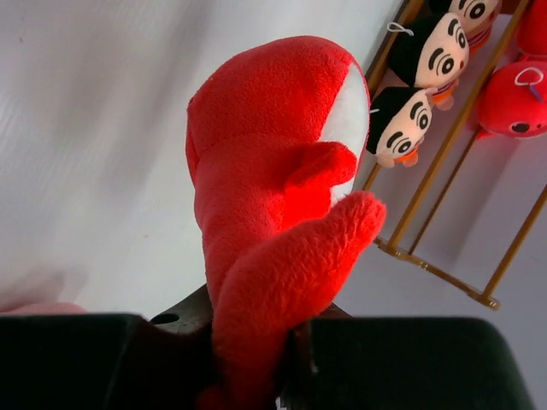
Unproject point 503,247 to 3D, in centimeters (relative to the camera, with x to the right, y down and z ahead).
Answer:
(37.0, 6.4, 54.1)

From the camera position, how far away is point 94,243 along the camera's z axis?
1.060 feet

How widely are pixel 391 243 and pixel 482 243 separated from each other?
189 millimetres

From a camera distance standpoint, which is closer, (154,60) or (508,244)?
(154,60)

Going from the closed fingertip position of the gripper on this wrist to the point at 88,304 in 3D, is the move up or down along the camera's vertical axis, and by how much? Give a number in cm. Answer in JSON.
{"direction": "down", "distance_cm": 8.2}

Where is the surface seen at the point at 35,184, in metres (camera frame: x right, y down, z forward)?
(-0.190, -0.018, 0.264)

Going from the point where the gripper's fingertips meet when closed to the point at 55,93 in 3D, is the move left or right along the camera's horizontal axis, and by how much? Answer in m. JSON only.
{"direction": "left", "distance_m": 0.157}

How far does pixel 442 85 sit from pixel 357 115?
1.424ft

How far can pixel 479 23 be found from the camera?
1.666ft

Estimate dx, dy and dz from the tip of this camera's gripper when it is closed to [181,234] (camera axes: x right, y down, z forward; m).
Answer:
(-0.106, 0.013, 0.251)

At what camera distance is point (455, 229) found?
0.595 meters

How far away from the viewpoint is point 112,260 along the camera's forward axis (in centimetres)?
34.7

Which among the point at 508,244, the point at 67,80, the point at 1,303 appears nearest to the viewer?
the point at 67,80

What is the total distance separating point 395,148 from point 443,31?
0.170 metres

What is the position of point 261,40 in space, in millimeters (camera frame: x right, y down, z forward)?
(-15, -179, 361)

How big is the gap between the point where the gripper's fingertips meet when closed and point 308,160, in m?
0.047

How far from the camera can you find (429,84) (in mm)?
494

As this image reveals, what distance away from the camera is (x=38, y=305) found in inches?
12.01

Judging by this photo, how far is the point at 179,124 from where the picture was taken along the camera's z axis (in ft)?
1.098

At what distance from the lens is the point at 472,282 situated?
564mm

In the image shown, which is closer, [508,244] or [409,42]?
[409,42]

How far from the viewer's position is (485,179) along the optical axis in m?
0.574

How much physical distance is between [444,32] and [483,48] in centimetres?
12.0

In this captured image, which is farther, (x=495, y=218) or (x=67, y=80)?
(x=495, y=218)

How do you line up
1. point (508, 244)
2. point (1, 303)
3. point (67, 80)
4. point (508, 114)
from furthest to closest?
1. point (508, 244)
2. point (508, 114)
3. point (1, 303)
4. point (67, 80)

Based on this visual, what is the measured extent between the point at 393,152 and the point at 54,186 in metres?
0.425

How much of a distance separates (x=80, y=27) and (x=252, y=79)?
17.6 cm
